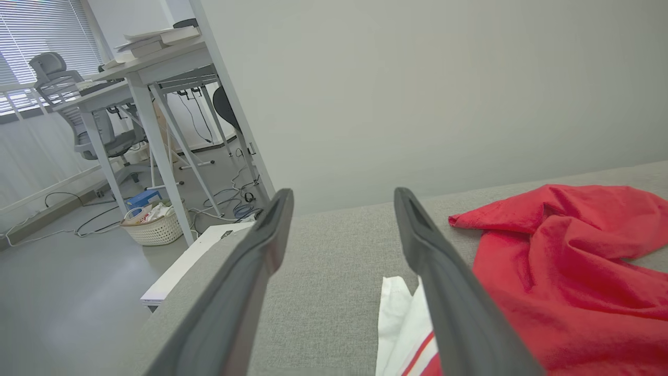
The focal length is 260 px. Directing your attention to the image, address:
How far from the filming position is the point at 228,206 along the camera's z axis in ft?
4.987

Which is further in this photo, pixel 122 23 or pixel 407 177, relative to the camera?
pixel 122 23

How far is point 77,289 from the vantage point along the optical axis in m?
1.158

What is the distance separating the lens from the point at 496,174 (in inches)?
23.78

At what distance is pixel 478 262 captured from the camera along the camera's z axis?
0.261 metres

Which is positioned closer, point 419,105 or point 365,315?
point 365,315

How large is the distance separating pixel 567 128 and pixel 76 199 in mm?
3512

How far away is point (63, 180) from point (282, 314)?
322.8 centimetres

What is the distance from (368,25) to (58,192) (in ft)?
10.507

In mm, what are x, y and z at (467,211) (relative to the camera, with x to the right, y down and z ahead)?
(193, 43, 360)

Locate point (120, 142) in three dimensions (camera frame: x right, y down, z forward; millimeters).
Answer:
(-1805, -329, 2096)

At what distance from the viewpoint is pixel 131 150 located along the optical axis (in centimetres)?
238.5

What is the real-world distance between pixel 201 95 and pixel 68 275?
175.3 cm

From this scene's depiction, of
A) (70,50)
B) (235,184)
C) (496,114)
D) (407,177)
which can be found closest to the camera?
(496,114)

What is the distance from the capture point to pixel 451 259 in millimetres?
71

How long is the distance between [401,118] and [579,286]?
455mm

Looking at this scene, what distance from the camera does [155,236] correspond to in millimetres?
1252

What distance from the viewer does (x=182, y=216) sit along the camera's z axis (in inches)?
42.65

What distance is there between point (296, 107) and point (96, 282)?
1.362 metres

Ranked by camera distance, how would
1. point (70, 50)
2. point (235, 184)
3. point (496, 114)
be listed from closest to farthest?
point (496, 114), point (235, 184), point (70, 50)

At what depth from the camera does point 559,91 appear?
49.4cm

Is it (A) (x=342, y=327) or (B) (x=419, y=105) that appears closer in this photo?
(A) (x=342, y=327)

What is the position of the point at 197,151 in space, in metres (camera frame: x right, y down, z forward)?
(-1.493, -0.328, 2.779)
